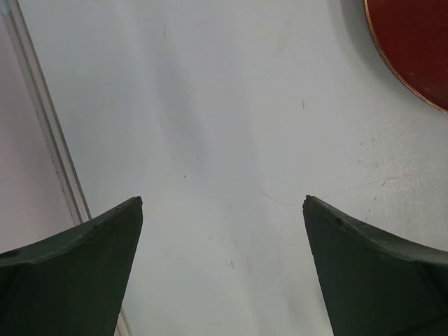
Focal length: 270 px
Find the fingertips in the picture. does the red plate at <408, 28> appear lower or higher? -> In the picture, the red plate at <408, 28> appears higher than the fingertips.
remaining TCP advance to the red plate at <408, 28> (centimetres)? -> 19.8 centimetres from the fingertips.
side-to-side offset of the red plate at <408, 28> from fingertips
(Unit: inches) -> Maybe 7.2 inches right.
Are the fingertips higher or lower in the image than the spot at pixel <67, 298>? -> The fingertips are higher in the image.
